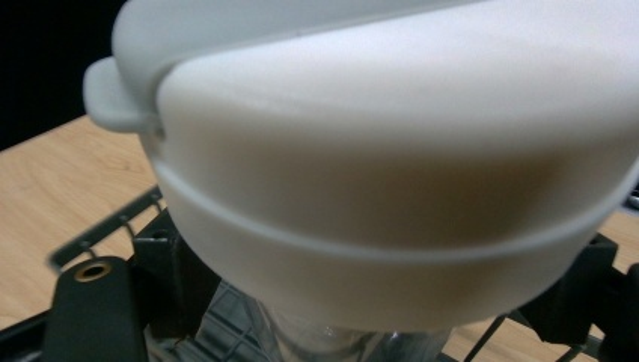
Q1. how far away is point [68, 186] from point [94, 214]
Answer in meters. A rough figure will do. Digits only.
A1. 0.06

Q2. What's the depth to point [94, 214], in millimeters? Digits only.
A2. 302

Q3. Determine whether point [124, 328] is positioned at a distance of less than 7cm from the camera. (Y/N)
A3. Y

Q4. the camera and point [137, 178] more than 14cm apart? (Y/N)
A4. Y

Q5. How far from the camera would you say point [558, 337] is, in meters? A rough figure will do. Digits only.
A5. 0.07

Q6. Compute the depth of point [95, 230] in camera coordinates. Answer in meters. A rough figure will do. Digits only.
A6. 0.16

